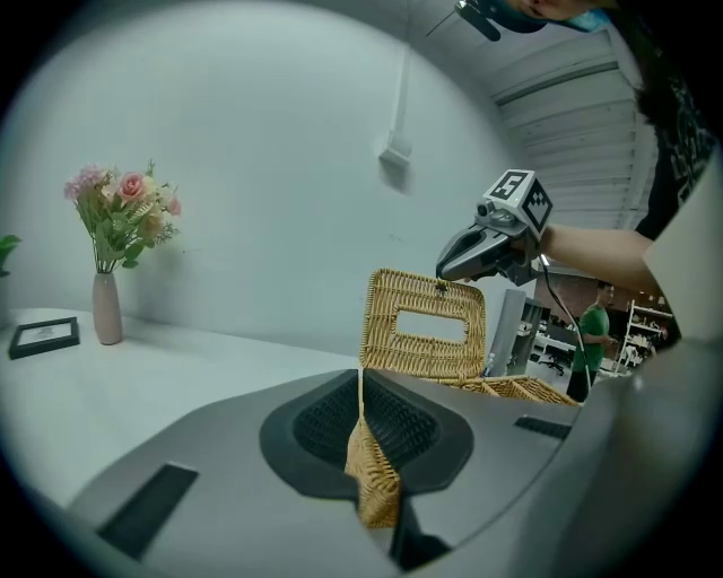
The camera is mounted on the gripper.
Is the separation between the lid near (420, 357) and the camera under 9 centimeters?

no

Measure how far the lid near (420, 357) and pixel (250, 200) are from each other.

around 46.4 centimeters

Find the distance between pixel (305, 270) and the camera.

around 41.3 centimeters

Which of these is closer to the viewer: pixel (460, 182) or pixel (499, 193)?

pixel (499, 193)

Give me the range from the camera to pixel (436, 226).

around 58.2 centimeters

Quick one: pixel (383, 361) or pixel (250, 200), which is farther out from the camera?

pixel (250, 200)

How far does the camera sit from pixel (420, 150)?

around 51.0 centimeters

